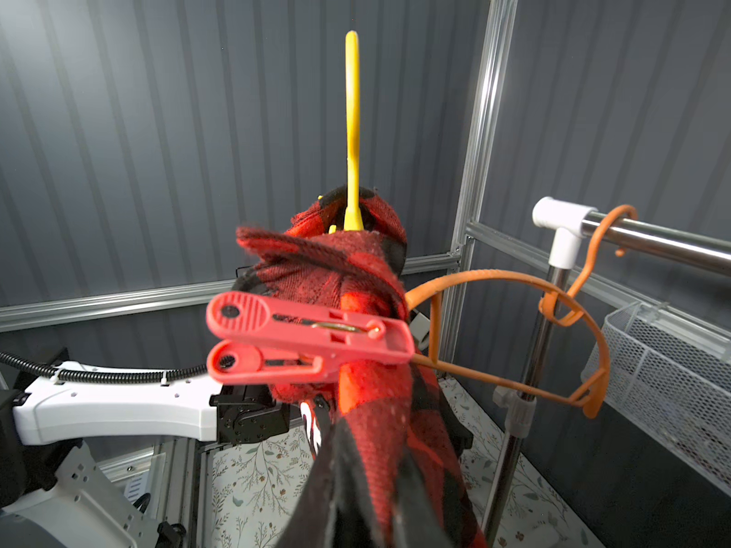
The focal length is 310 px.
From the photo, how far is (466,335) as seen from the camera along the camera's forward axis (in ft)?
3.030

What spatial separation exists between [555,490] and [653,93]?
0.747 m

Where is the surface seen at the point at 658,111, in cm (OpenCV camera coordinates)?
(43.7, -22.6, 44.9)

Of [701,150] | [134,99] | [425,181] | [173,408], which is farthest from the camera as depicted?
[425,181]

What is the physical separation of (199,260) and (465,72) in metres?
0.715

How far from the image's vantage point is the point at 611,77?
500mm

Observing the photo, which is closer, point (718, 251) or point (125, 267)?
point (718, 251)

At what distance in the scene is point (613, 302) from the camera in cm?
51.8

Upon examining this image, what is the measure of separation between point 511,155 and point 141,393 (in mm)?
784

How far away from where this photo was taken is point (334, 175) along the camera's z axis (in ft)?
2.232

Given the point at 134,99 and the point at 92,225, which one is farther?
the point at 92,225

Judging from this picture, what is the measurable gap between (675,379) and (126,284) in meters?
0.879

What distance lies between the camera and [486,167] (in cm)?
77.9

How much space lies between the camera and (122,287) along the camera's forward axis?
1.971ft

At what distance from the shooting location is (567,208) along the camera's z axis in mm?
294

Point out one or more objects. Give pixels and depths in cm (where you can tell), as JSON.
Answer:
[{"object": "red-and-black check shirt", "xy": [371, 293]}, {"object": "thin yellow plastic hanger", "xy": [352, 119]}, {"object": "round metal rail", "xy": [702, 252], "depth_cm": 21.0}, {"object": "red plastic clothespin", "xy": [304, 339]}]

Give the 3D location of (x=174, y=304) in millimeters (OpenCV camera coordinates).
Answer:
(-387, 58, 627)

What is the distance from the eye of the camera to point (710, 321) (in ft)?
1.394
